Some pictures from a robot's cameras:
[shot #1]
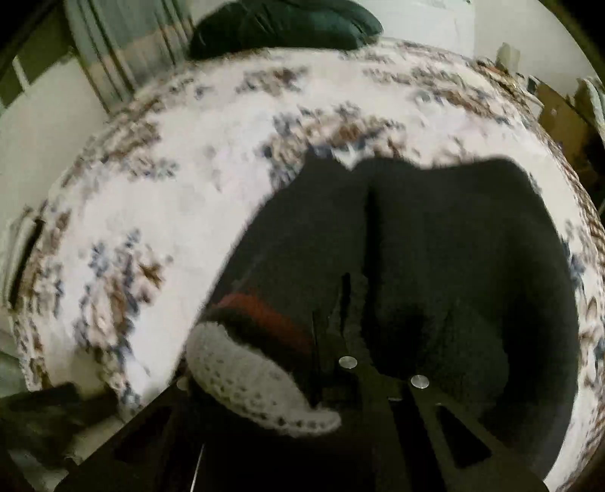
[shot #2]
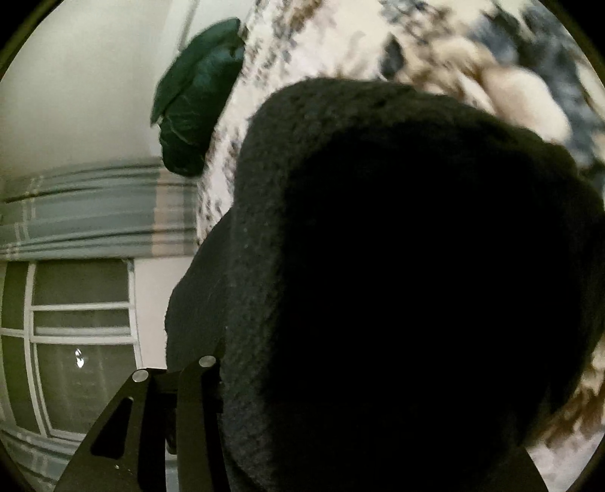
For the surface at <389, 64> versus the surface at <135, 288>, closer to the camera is the surface at <389, 64>.
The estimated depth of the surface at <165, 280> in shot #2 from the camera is 1582 mm.
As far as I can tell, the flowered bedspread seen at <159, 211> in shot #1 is 293 mm from the camera.
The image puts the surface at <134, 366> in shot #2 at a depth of 1376 mm.
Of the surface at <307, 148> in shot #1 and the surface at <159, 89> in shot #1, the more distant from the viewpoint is the surface at <159, 89> in shot #1.
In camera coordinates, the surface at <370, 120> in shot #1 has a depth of 340 mm.
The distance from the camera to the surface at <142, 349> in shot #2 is 1372 mm.
